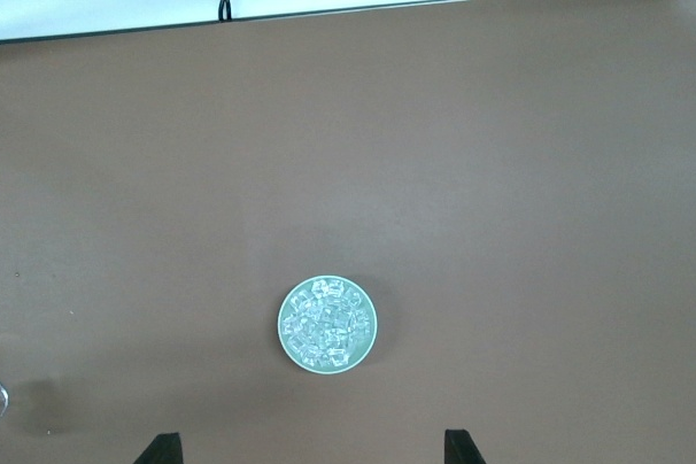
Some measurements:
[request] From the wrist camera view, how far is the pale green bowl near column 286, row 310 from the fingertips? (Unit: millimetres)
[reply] ~450 mm.
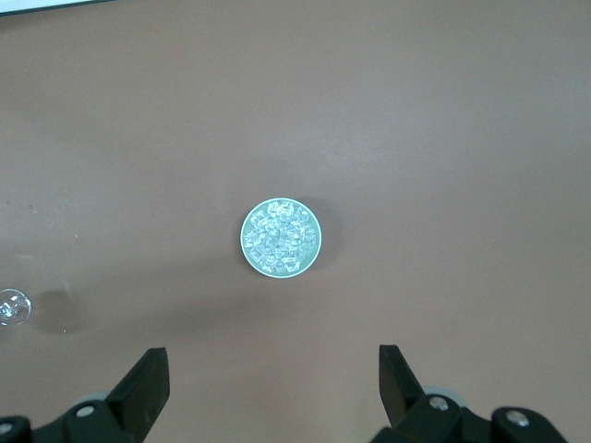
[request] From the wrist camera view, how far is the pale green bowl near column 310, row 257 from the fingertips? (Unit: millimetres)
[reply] ~440 mm.
